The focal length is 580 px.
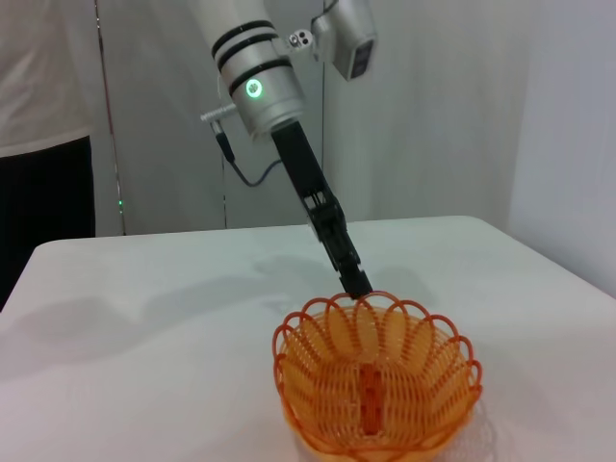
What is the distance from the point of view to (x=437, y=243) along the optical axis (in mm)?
754

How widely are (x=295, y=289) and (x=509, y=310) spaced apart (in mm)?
215

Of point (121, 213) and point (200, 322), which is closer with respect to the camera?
point (200, 322)

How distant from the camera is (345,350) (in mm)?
462

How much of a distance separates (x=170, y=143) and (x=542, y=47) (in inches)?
49.32

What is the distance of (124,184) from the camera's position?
1781mm

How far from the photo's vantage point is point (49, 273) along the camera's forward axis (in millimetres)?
617

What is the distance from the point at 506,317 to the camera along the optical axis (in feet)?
1.865

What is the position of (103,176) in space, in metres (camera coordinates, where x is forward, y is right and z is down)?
(1.760, -0.633, -0.168)

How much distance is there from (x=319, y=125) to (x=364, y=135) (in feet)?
1.453

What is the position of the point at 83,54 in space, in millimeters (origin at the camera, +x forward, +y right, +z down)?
(1646, -647, -499)

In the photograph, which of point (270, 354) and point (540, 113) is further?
point (540, 113)

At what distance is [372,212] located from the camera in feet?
4.947

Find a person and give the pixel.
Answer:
(38, 96)

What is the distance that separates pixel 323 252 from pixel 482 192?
37.4 cm

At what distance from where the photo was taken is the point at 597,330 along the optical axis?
1.804 ft

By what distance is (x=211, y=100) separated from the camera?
178.0 cm

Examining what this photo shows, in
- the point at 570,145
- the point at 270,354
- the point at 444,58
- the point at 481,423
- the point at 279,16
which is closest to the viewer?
the point at 481,423
